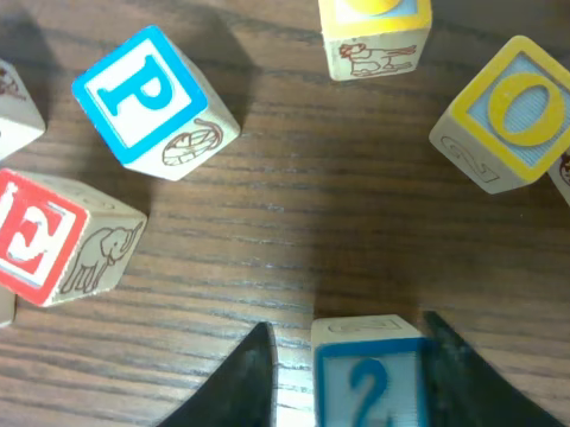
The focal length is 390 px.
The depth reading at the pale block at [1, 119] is 12.0 cm.
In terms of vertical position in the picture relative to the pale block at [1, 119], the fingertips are further down.
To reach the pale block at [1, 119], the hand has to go left.
